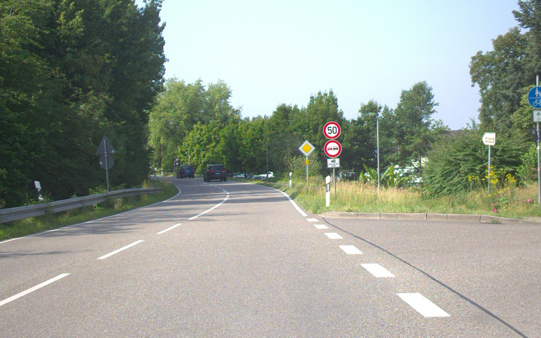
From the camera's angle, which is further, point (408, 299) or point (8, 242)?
point (8, 242)

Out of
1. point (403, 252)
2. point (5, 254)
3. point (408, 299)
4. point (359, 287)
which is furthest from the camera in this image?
point (5, 254)

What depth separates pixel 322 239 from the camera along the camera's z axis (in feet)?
59.3

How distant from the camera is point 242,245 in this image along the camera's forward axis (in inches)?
672

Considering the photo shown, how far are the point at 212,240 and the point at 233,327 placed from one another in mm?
9864

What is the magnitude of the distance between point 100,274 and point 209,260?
1981 mm

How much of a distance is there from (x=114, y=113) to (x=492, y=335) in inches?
2314

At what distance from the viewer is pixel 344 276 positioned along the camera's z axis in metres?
12.1

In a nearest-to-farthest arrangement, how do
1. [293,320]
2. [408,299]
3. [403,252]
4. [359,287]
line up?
1. [293,320]
2. [408,299]
3. [359,287]
4. [403,252]

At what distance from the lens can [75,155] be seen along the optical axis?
57.4m

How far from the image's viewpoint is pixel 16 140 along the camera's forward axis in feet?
142

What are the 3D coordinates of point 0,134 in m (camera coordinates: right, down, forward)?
(-11.78, -1.49, 43.63)

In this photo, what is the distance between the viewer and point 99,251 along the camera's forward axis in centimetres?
1718

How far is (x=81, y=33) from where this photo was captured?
211ft

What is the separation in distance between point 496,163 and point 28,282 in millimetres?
26717

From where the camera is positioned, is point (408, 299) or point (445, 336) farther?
point (408, 299)

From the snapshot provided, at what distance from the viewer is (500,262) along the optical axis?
13315mm

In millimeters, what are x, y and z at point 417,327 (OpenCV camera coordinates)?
(1240, 1327, 8434)

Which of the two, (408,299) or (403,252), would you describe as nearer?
(408,299)

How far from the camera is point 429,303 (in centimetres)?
982

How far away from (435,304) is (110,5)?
60.4m

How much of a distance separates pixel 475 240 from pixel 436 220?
536 centimetres

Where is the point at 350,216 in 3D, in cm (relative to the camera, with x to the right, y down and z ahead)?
(197, 117, 2452)
